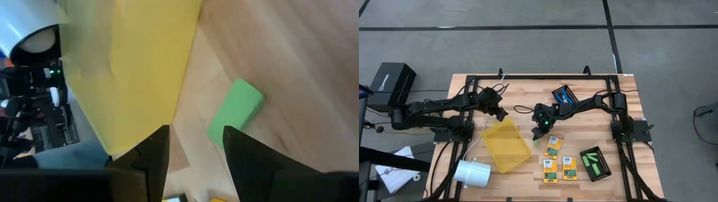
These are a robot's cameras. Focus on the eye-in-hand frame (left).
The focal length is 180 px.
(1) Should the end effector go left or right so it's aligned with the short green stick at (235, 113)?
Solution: right
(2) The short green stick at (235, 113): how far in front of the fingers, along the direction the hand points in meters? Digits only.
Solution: 0.019
